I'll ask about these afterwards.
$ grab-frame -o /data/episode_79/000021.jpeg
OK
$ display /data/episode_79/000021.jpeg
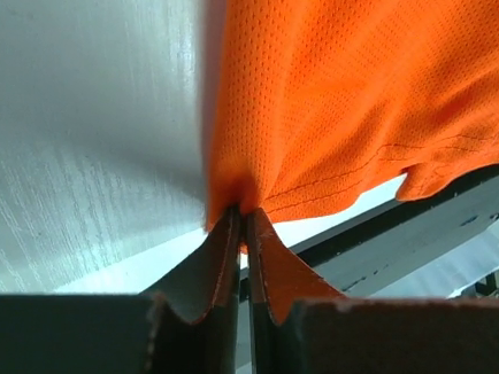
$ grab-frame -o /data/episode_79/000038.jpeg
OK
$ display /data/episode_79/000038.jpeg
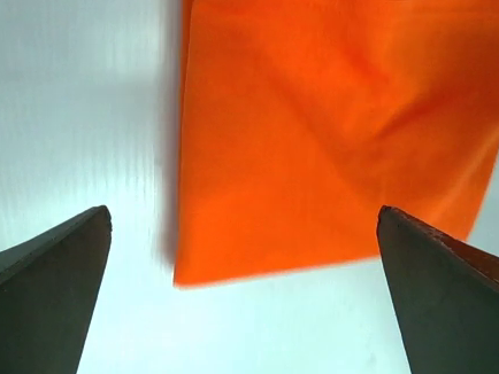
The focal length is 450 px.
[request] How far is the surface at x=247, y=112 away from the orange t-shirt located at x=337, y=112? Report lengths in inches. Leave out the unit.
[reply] 2
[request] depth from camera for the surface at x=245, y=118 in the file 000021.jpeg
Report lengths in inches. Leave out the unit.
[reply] 5
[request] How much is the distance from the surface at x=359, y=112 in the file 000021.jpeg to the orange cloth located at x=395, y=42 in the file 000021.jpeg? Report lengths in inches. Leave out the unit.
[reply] 1
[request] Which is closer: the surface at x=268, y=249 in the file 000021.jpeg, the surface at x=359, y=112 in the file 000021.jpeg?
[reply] surface at x=268, y=249 in the file 000021.jpeg
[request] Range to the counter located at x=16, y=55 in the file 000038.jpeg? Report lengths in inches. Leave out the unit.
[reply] 7
